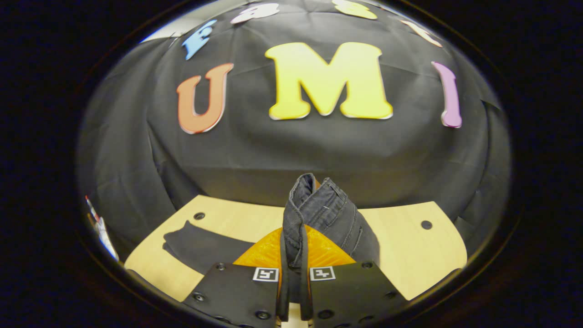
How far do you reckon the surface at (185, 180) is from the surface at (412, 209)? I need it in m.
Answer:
1.020 m.
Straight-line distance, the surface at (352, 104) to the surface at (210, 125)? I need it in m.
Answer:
0.479 m.
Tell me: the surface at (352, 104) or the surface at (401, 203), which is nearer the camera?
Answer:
The surface at (352, 104).
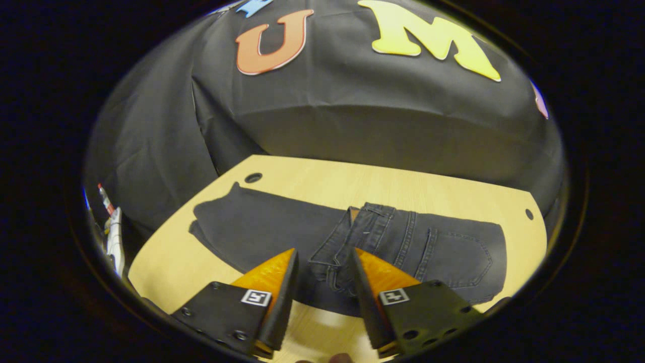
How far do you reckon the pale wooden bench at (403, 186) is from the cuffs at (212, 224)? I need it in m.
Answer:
0.440 m.
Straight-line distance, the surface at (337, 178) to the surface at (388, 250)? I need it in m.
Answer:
0.258 m.
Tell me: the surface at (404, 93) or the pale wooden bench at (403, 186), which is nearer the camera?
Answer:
The surface at (404, 93).
